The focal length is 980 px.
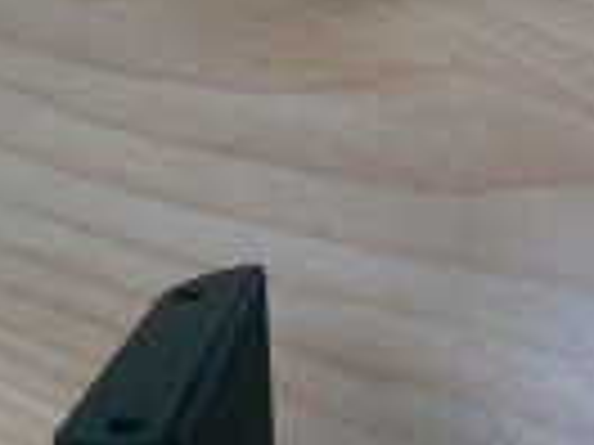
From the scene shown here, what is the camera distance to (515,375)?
0.126 meters

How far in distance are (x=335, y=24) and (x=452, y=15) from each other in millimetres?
20

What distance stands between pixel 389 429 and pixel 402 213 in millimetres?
34

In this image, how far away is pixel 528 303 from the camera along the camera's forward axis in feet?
0.433

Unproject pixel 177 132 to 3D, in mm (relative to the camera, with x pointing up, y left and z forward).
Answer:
(14, 18, 162)

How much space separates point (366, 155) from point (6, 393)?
63 millimetres

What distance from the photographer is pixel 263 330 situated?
101mm

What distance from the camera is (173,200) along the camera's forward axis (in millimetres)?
155

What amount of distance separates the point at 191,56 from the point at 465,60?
0.047m

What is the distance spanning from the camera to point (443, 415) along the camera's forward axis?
4.93 inches

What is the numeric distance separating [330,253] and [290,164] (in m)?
0.018

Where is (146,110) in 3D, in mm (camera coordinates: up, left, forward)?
(18, 24, 167)

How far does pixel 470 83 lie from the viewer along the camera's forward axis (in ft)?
0.513

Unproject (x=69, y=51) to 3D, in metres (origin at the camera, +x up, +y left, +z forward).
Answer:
(0.029, 0.038, 0.178)

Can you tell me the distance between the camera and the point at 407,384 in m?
0.129

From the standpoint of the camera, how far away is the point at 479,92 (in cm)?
15.5

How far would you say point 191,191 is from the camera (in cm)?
15.5
